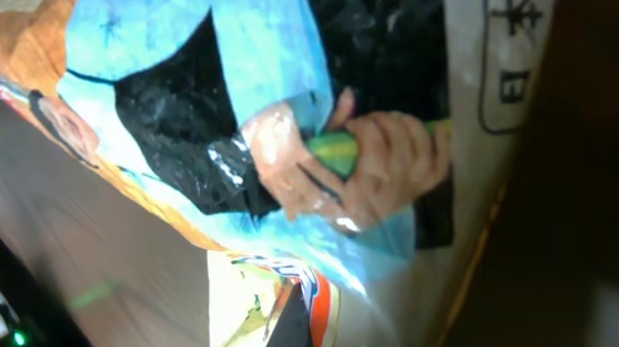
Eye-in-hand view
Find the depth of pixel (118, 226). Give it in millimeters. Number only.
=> 238
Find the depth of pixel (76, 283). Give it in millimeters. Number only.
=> 354
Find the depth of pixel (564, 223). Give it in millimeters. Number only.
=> 76
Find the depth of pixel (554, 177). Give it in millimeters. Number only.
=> 74
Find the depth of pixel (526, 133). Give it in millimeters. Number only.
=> 74
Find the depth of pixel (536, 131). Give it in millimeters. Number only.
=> 73
